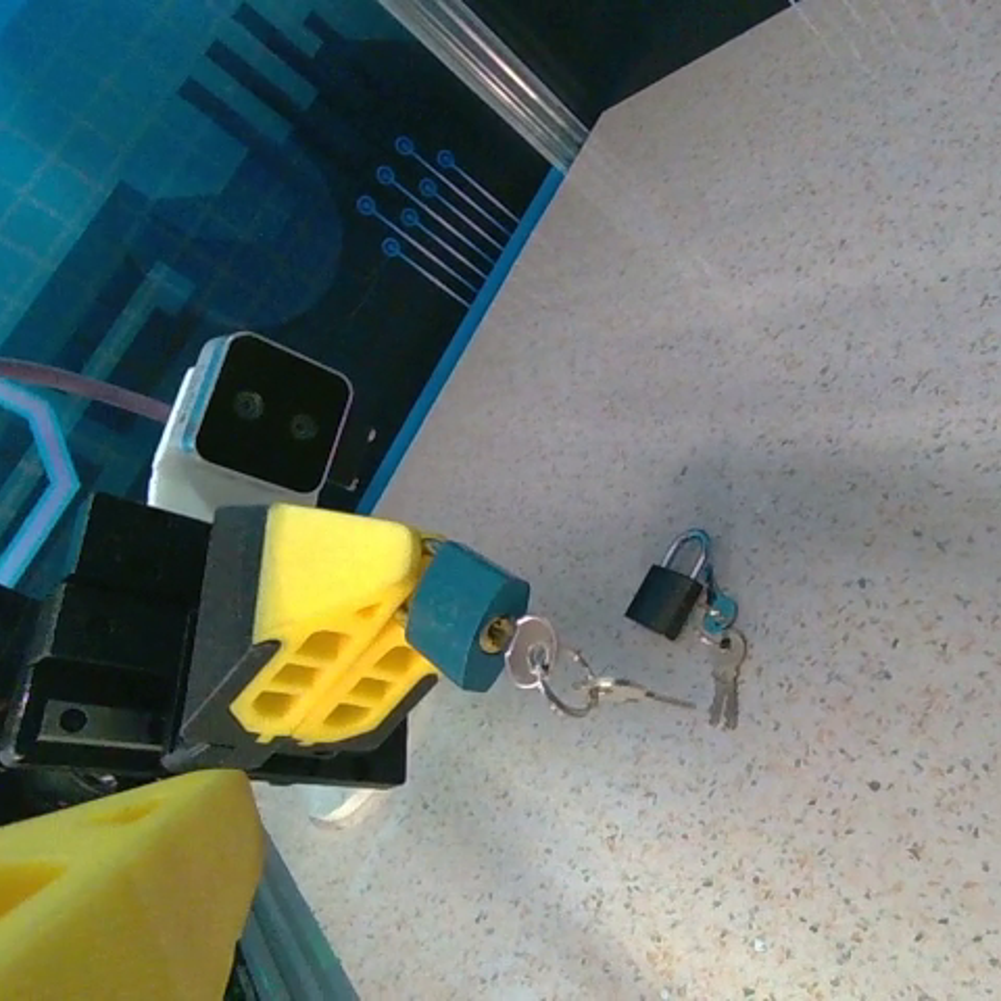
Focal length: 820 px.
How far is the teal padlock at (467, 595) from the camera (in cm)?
17.0
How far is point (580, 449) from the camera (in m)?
0.503
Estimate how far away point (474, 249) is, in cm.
84.1
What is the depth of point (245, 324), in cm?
72.0
